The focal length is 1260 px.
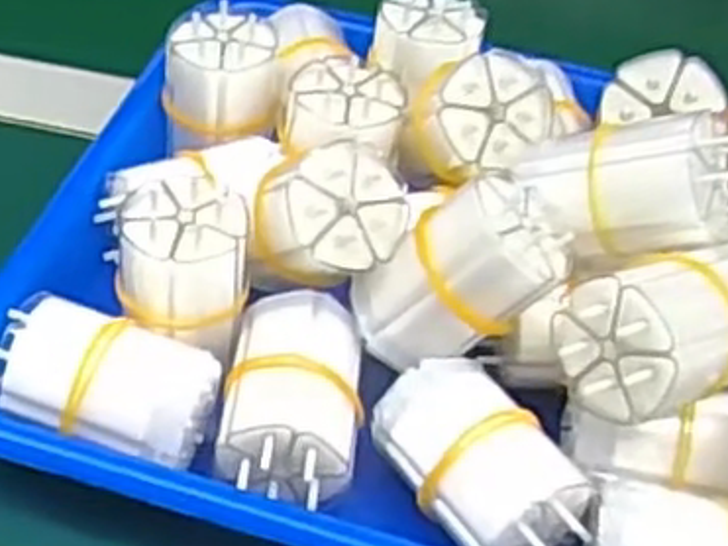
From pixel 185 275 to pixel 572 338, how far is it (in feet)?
0.364

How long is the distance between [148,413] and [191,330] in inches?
1.57

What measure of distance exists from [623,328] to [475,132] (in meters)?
0.094

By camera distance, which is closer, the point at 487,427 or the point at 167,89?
the point at 487,427

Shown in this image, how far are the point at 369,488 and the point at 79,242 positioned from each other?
0.127 m

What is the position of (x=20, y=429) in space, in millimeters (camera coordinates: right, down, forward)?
(-98, 45, 355)

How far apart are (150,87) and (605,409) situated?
0.211m

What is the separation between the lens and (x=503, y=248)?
34.9 cm

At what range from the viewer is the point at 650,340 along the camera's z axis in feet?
1.096

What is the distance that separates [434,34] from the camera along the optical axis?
0.458m

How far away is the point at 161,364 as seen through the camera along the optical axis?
359mm

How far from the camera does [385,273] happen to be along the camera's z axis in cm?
37.6

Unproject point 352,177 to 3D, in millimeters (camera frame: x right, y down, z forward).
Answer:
(-4, -28, 368)

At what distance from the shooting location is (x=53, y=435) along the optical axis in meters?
0.355

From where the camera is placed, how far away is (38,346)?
35.8 cm

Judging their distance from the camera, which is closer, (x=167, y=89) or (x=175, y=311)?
(x=175, y=311)

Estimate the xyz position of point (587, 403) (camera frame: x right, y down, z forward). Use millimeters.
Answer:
(60, 35, 349)

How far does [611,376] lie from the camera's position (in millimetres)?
343

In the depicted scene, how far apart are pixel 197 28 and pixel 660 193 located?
17.2 centimetres

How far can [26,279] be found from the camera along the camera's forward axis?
15.61 inches
